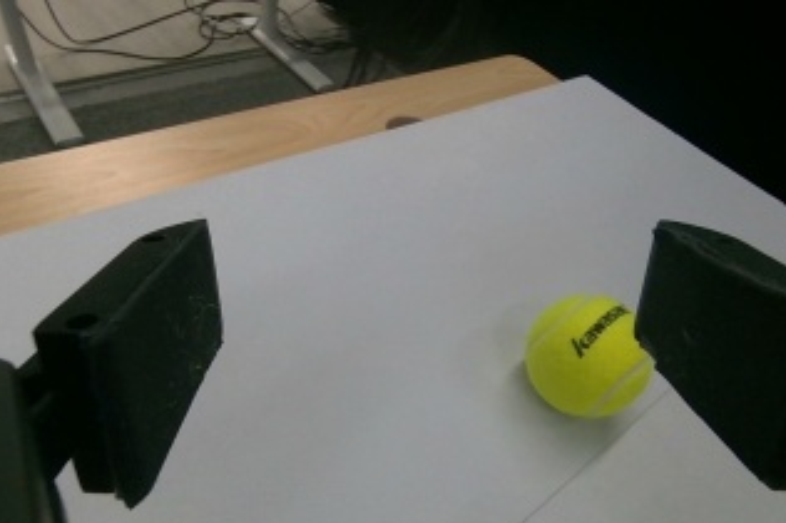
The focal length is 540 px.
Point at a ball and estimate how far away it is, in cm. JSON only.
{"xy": [588, 352], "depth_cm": 26.5}
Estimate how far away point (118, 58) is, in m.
1.778
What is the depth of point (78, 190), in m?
0.388
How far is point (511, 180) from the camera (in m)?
0.455
